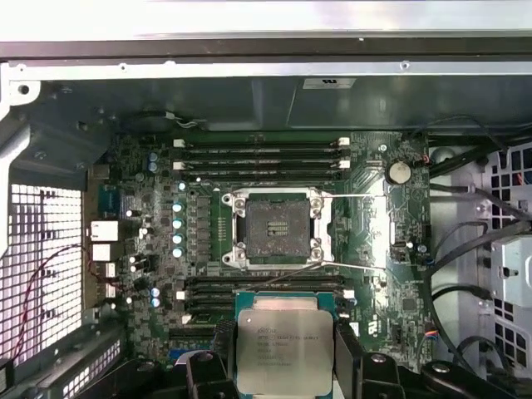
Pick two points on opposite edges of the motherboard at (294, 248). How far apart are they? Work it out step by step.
Physical size ≈ 28.2 cm
Edge pixels: (125, 246), (429, 250)
Apparent size = √((429 - 125)² + (250 - 246)²) = 304 px
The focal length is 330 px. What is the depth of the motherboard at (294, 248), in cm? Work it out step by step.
Distance = focal length · physical size / apparent size = 330 · 28.2 / 304 = 30.6 cm
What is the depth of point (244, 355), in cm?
14.8
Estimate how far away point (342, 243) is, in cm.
30.6
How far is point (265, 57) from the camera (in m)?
0.160
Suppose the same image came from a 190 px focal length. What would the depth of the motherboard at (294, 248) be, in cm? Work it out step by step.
Distance = focal length · physical size / apparent size = 190 · 28.2 / 304 = 17.6 cm
